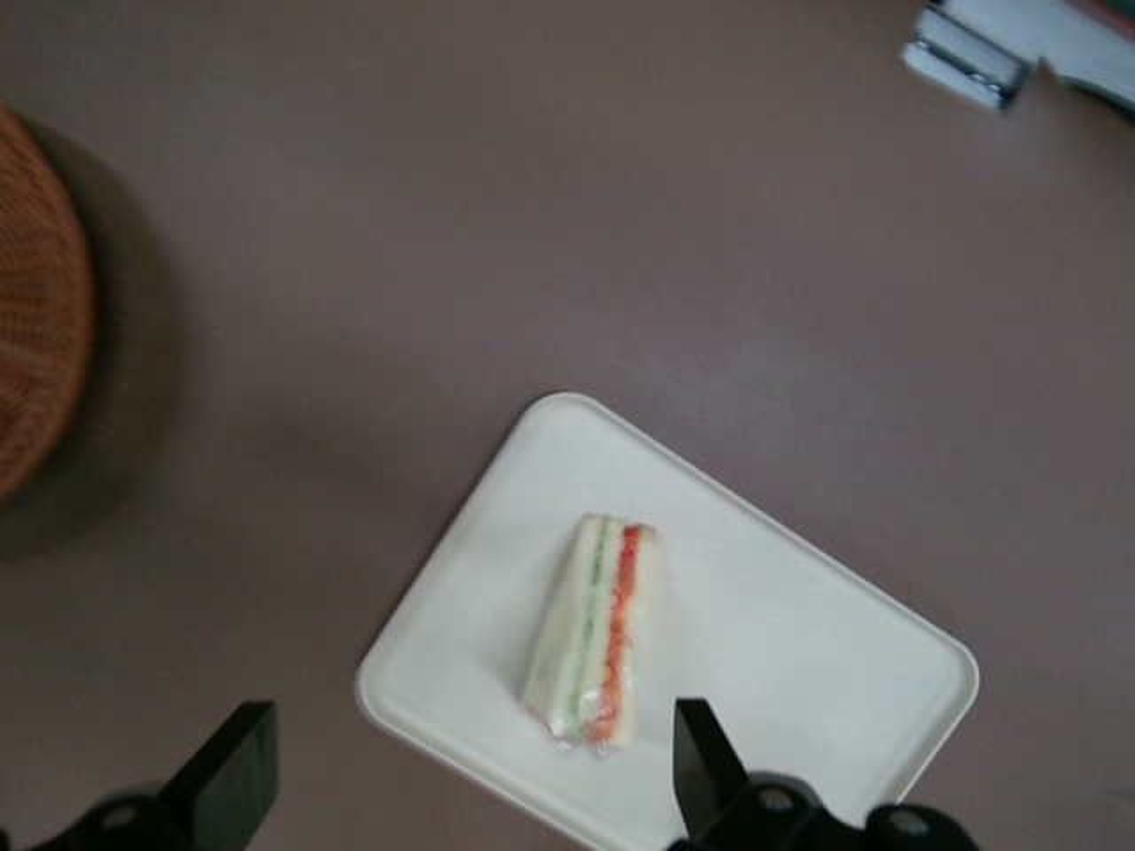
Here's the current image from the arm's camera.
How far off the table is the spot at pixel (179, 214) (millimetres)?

Measured up from the table, the spot at pixel (179, 214) is at 0 mm.

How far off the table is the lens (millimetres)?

The camera is 459 mm above the table.

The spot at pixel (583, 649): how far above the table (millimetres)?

The spot at pixel (583, 649) is 30 mm above the table.

